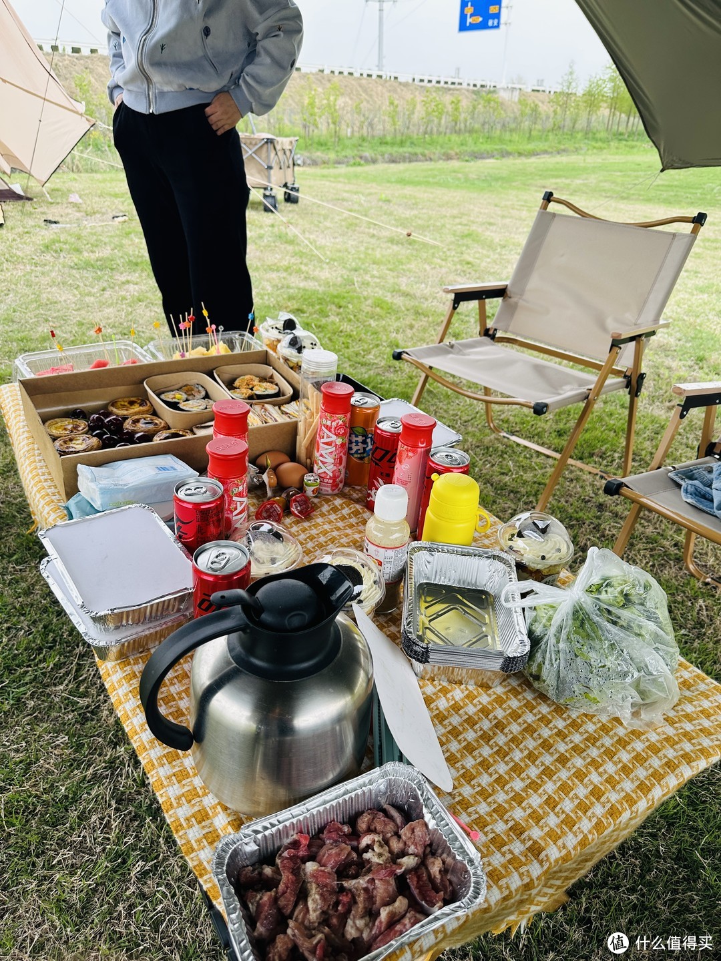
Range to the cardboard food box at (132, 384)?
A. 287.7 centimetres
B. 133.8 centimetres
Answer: B. 133.8 centimetres
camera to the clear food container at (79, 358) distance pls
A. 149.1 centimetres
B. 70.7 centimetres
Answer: A. 149.1 centimetres
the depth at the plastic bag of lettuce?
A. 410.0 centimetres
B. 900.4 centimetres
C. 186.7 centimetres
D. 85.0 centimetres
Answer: D. 85.0 centimetres
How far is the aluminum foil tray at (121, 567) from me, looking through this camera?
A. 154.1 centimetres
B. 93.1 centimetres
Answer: B. 93.1 centimetres
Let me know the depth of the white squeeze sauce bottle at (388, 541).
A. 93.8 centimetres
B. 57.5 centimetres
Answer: A. 93.8 centimetres
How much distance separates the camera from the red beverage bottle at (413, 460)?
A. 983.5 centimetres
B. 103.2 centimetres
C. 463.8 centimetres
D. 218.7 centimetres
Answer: B. 103.2 centimetres
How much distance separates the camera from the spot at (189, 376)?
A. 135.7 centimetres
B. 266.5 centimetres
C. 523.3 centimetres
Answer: A. 135.7 centimetres
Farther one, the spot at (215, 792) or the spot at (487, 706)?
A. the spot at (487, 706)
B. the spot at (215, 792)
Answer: A. the spot at (487, 706)
